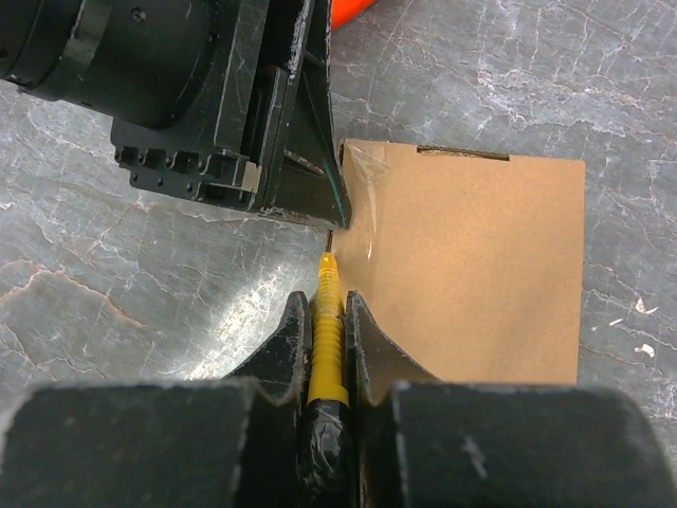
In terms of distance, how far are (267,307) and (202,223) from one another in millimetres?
67

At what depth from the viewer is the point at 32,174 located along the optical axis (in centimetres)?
27.0

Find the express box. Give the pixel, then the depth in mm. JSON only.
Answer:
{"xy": [465, 265], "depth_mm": 215}

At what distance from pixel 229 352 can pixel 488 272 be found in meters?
0.155

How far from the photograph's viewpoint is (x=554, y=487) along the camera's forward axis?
0.098ft

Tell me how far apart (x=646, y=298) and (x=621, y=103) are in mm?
121

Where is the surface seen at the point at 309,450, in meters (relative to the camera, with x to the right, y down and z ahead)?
(-0.005, 0.037, 0.079)

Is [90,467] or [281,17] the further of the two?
[281,17]

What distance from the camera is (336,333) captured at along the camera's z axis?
4.65 inches

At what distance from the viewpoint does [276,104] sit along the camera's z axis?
0.140 m

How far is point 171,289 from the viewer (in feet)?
0.837

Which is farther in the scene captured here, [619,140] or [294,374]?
[619,140]

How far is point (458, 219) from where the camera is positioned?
218mm

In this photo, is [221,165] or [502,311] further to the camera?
[502,311]

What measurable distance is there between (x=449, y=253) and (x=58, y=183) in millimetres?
250

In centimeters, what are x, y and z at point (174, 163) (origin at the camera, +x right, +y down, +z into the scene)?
(-5.6, -3.1, 14.2)

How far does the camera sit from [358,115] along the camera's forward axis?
0.862 ft

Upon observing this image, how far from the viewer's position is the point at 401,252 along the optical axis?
21.8cm
